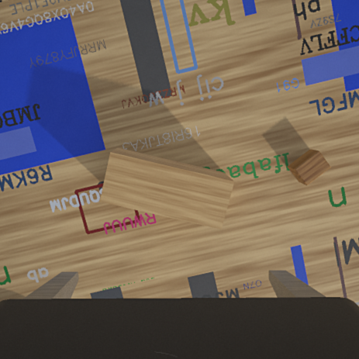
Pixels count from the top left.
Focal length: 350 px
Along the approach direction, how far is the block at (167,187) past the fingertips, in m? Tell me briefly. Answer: The approach-axis offset between the TCP and the block at (167,187) is 0.162m.
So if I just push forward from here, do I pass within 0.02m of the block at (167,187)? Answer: yes
